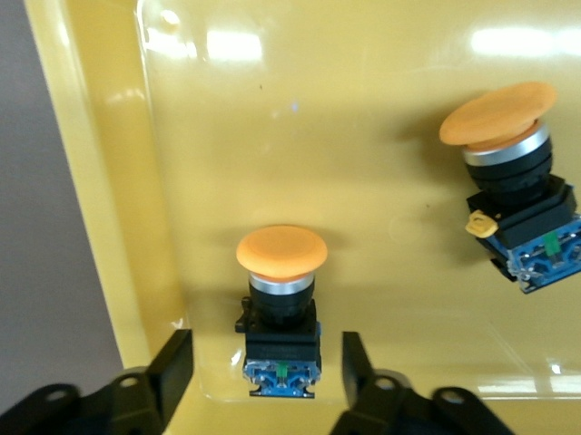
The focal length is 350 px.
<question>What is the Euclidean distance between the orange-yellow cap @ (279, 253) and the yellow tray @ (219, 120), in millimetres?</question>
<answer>around 67 mm</answer>
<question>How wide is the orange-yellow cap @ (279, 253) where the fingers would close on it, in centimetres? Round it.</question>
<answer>around 4 cm</answer>
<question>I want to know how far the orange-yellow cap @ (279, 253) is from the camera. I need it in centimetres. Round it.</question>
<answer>around 16 cm</answer>
